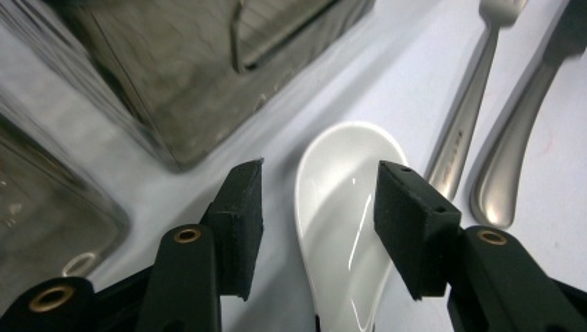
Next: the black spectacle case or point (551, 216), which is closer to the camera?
I can't tell, because I don't see any black spectacle case.
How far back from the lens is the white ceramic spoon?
The white ceramic spoon sits about 0.109 m away.
